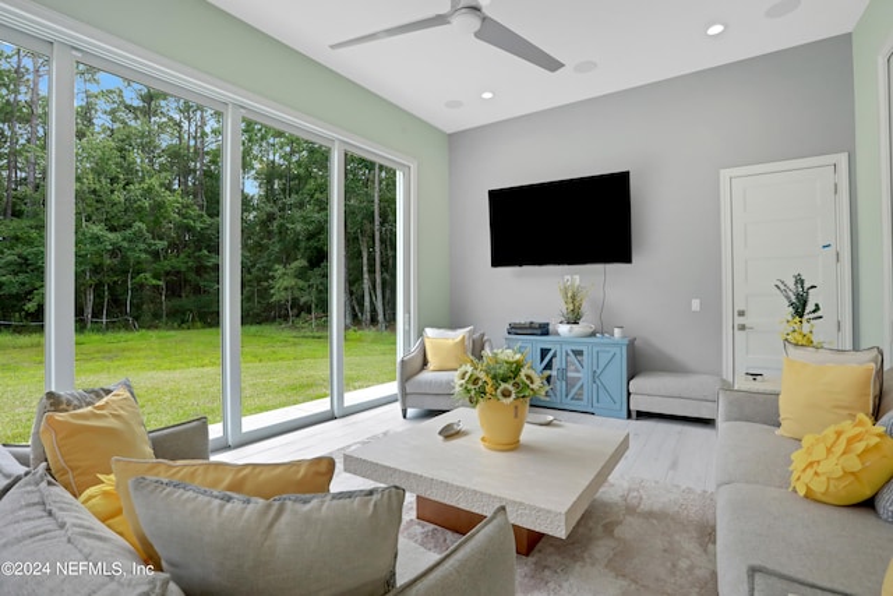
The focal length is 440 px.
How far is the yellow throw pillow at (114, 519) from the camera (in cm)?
99.8
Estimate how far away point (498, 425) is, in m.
2.102
